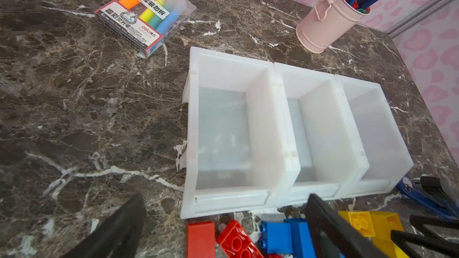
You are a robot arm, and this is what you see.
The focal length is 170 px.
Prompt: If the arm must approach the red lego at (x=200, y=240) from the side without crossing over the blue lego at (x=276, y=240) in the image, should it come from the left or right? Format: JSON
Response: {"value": "left"}

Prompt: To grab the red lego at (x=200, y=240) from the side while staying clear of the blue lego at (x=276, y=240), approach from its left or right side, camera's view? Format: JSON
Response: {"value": "left"}

